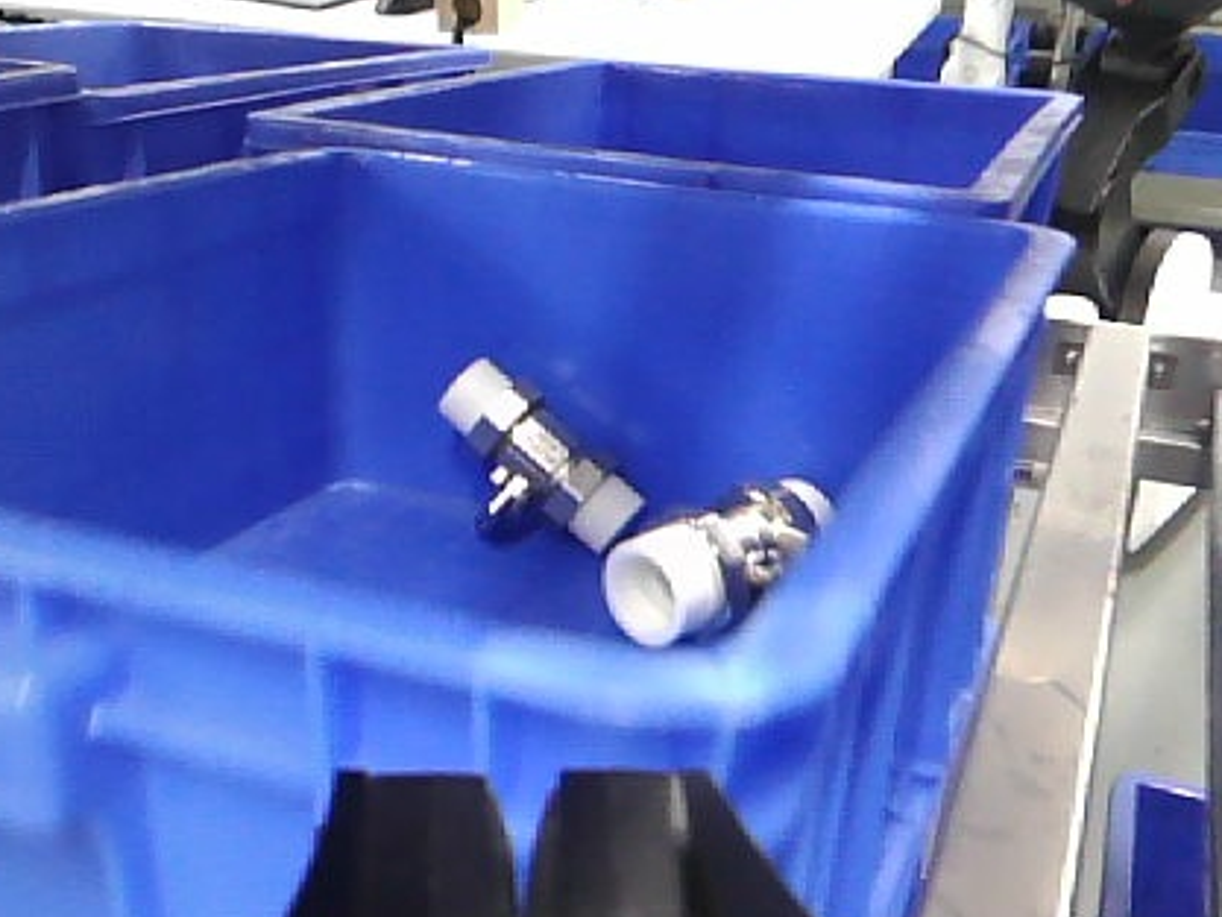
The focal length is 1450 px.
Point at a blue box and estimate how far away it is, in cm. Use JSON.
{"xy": [804, 136], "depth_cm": 93.3}
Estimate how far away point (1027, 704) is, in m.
0.50
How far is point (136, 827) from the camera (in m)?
0.24
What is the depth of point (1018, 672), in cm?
51.7
